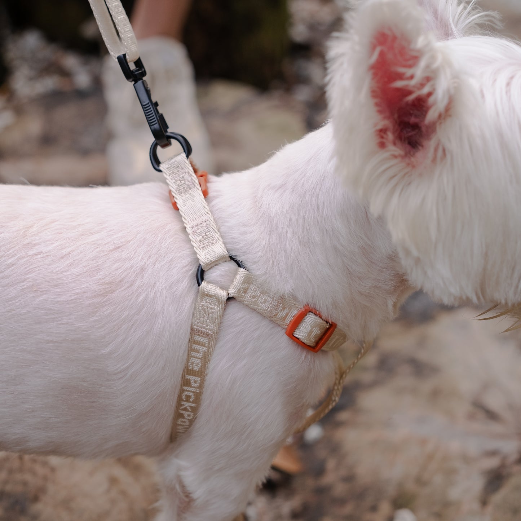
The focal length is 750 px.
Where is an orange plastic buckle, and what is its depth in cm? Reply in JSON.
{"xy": [299, 319], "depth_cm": 40.9}
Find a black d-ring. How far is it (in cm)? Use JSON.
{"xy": [201, 272], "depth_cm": 41.4}
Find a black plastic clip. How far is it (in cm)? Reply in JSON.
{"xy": [146, 100], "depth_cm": 45.5}
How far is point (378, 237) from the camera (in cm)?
40.3
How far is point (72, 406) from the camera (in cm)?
41.8
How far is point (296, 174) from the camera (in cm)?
41.7
